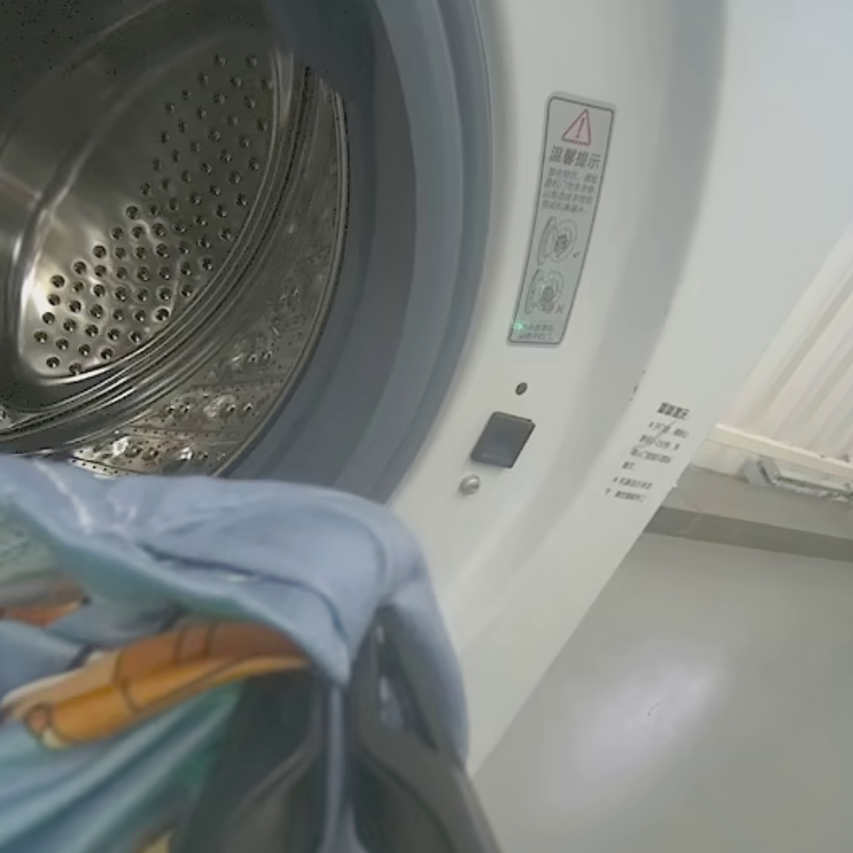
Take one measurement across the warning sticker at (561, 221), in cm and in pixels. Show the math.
Physical size ≈ 7.9 cm
Edges: (541, 343), (582, 102)
Size in the image = √((582 − 541)² + (343 − 102)²) = 244 px
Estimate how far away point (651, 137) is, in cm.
24.4
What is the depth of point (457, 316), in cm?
26.0
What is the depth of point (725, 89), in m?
0.23
